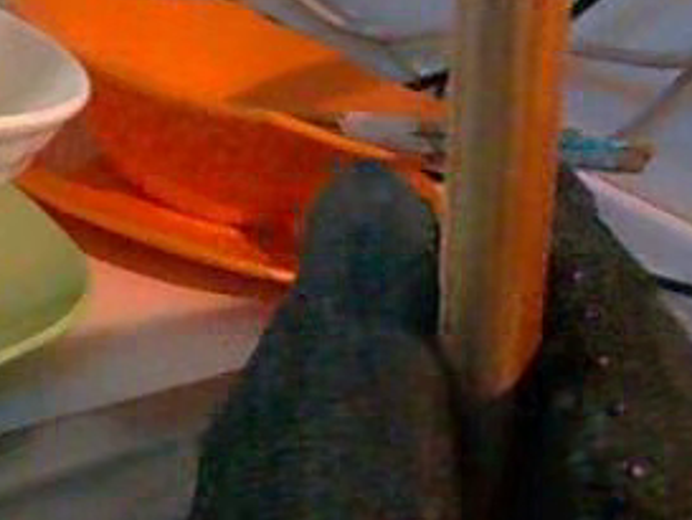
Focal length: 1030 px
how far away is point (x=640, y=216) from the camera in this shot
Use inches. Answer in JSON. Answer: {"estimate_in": 19.3}
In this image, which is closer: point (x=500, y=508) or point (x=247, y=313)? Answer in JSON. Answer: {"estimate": "point (x=500, y=508)"}
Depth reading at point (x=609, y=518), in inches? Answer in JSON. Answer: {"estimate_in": 2.4}
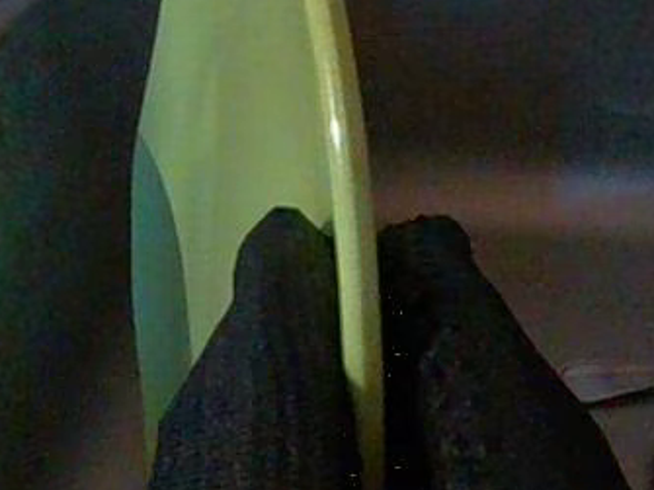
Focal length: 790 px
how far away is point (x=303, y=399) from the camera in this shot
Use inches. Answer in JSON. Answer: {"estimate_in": 2.6}
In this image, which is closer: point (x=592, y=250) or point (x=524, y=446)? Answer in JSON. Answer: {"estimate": "point (x=524, y=446)"}
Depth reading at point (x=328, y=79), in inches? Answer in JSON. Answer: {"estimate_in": 3.0}
